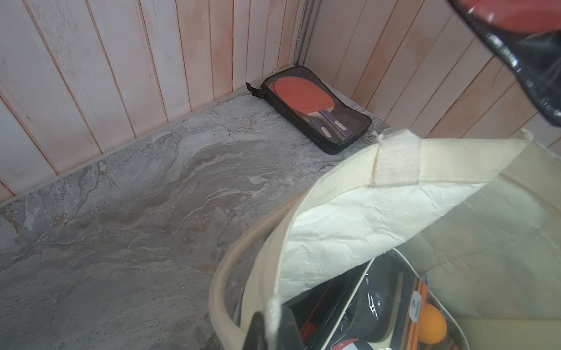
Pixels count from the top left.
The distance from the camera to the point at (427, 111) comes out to 64.8 centimeters.
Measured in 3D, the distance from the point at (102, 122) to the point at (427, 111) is 73.7 centimeters.
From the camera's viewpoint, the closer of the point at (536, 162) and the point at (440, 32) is the point at (536, 162).
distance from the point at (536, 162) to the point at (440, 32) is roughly 51.7 centimeters
